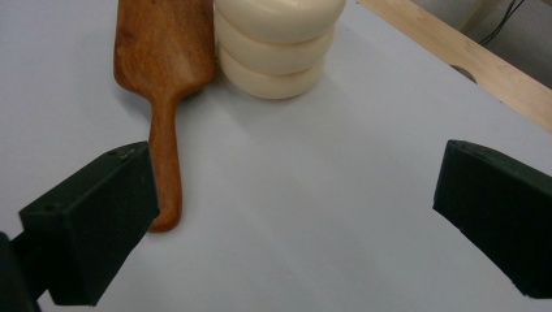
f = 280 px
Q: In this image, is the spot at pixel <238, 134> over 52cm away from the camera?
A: No
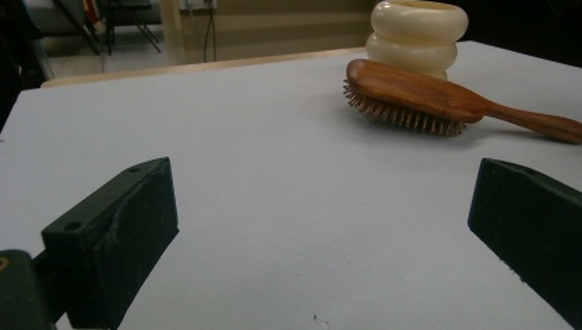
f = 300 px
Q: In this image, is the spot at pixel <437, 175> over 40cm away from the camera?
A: No
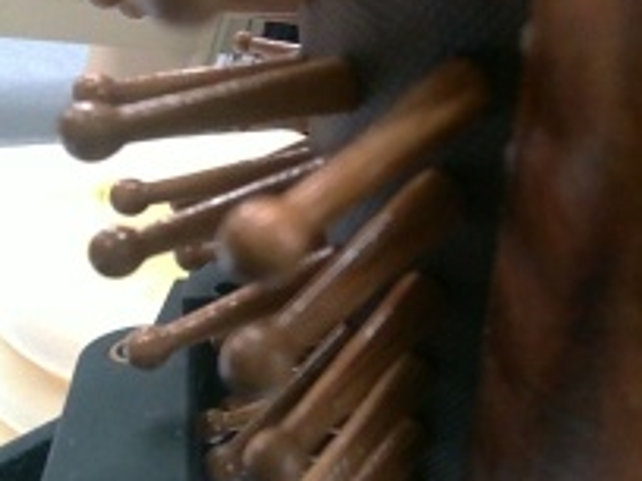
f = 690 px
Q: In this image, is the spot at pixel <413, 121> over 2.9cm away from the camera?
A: Yes
